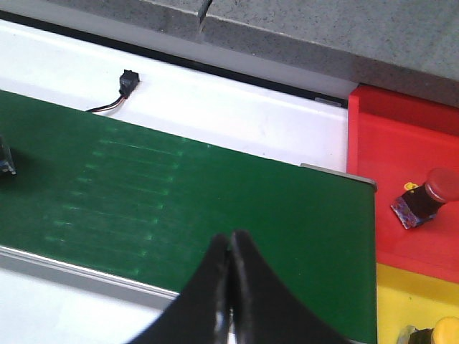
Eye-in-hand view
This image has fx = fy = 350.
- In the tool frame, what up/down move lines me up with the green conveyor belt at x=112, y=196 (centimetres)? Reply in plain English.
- The TCP, moving up or down in the end effector's frame to center on the green conveyor belt at x=112, y=196, needs to go 6.4 cm down.
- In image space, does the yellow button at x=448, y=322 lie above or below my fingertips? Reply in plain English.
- The yellow button at x=448, y=322 appears below the fingertips in the photo.
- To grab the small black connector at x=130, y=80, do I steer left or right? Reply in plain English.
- To line up with the small black connector at x=130, y=80, the gripper must shift left.
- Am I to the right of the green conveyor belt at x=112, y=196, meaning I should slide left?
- Yes
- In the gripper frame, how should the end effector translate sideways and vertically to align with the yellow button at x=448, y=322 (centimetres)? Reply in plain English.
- The alignment correction needed for the yellow button at x=448, y=322 in the gripper frame is 16.9 cm to the right and 14.3 cm down.
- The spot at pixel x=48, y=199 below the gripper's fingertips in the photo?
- No.
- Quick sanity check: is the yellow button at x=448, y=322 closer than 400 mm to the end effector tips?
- Yes
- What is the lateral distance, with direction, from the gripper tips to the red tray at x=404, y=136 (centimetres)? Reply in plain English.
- In the left-right direction, the red tray at x=404, y=136 is displaced from the claw by 23.7 cm to the right.
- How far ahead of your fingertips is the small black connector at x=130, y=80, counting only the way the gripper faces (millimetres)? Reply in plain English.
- Ignoring sideways offset, the small black connector at x=130, y=80 is ahead of the fingertips along the gripper's axis by 381 mm.
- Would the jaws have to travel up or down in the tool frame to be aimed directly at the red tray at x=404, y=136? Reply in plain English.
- For pointing at the red tray at x=404, y=136, the required vertical shift in the gripper's frame is down.
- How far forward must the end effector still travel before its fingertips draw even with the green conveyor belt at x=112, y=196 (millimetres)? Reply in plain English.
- For the fingertips to be even with the green conveyor belt at x=112, y=196, the arm must advance 179 mm.
